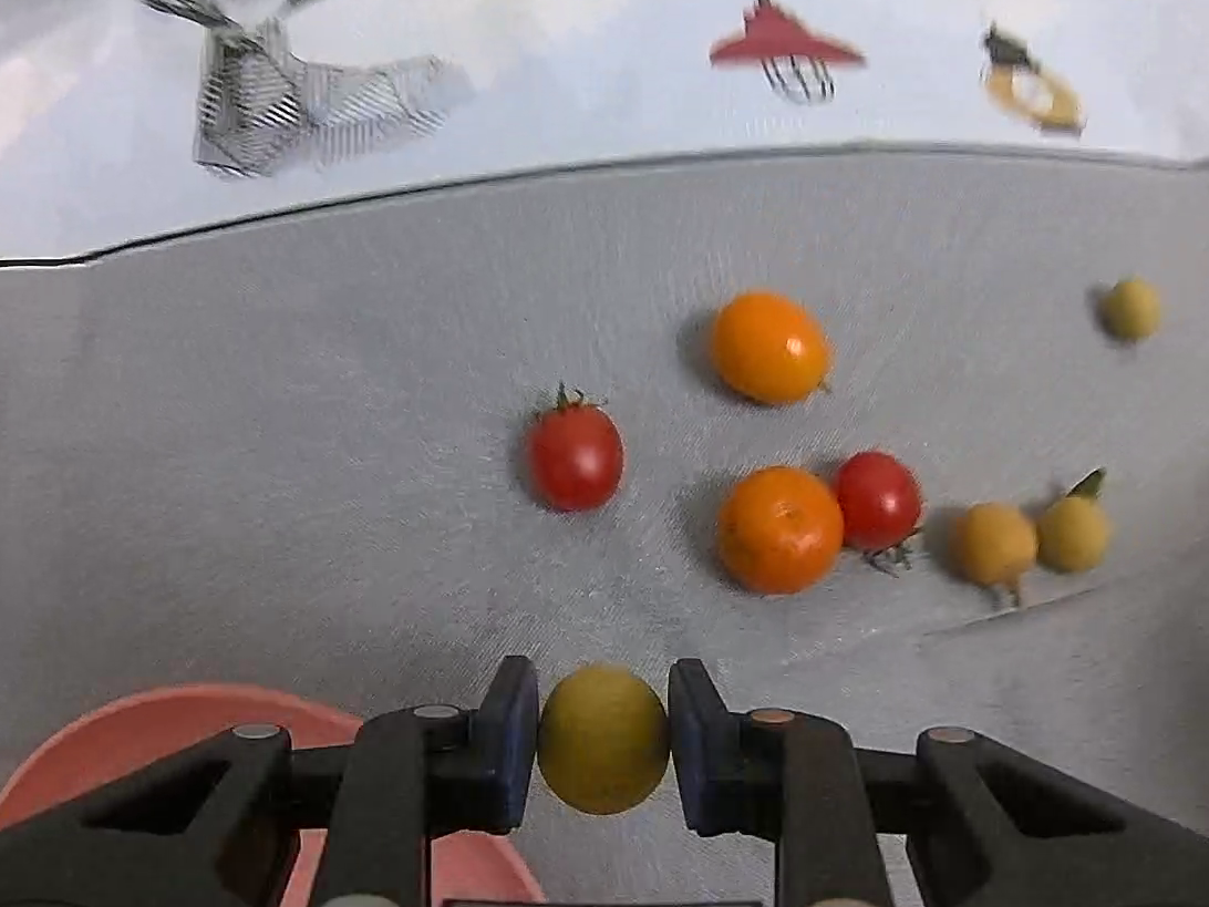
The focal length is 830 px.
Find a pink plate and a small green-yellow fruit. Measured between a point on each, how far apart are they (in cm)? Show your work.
Pink plate: pixel (140, 730), depth ≈ 20.7 cm
Small green-yellow fruit: pixel (601, 734), depth ≈ 12.5 cm
Gap in the image plane ≈ 14.1 cm
Depth gap = 20.7 - 12.5 = 8.2 cm
Distance = √(gap in the image plane² + depth gap²) = √(14.1² + 8.2²) = 16.3 cm
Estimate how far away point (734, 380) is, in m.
0.275
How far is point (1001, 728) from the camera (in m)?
0.244
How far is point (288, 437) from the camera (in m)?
0.270
